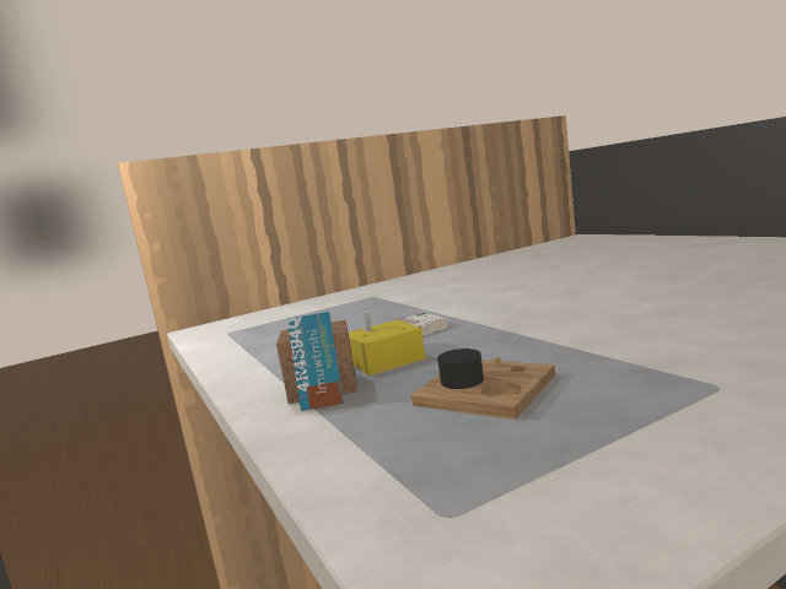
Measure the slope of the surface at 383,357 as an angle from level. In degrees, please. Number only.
90
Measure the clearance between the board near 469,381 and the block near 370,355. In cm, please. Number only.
5.9
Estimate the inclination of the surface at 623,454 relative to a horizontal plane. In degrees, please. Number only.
0
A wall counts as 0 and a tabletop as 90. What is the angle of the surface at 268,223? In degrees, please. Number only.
0
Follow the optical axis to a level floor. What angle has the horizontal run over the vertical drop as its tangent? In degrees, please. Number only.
79
